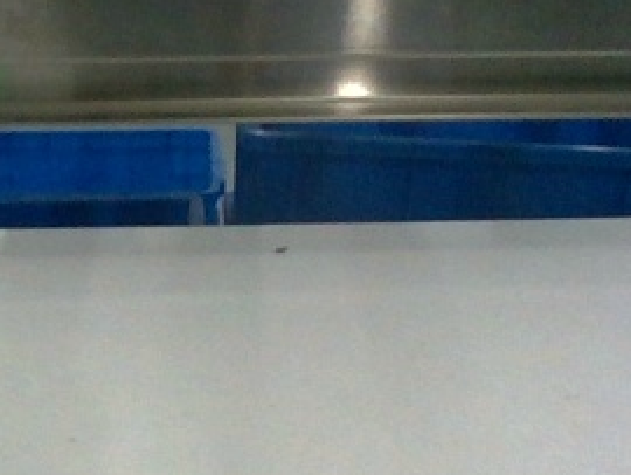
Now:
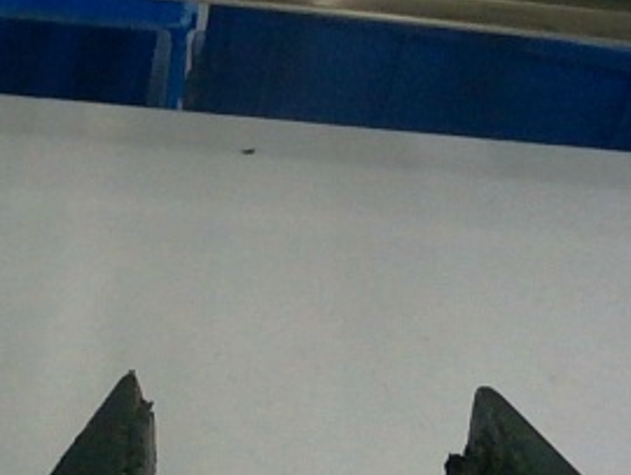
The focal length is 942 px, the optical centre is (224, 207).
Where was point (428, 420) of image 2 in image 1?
[461, 439]
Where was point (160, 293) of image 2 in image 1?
[218, 364]
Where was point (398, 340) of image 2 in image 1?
[428, 381]
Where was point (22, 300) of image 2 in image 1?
[102, 379]
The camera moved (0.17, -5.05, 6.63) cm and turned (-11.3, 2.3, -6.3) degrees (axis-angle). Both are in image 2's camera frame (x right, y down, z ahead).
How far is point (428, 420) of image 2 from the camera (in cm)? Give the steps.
Same point in image 1: (461, 439)
Lens distortion: small
Corrected for the turn = (461, 439) rotated by (11.3, -2.3, 6.3) degrees = (399, 269)
Parallax in y = 269 - 420 = -151 px
Pixels from centre = 269 - 207 = 62 px
Depth = (focal length × move down - pixels from centre × move ahead) / parallax = (942 × (-5.05) - 62 × 6.63) / (-151) = (-4757.1 - 411.06) / (-151) = -5168.16 / (-151) = 34.2 cm
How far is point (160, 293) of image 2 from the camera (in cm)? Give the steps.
Same point in image 1: (218, 364)
Lens distortion: small
Corrected for the turn = (218, 364) rotated by (11.3, -2.3, 6.3) degrees = (174, 174)
Parallax in y = 174 - 293 = -119 px
Pixels from centre = 174 - 207 = -33 px
Depth = (focal length × move down - pixels from centre × move ahead) / parallax = (942 × (-5.05) - (-33) × 6.63) / (-119) = (-4757.1 - (-218.79)) / (-119) = -4538.31 / (-119) = 38.1 cm
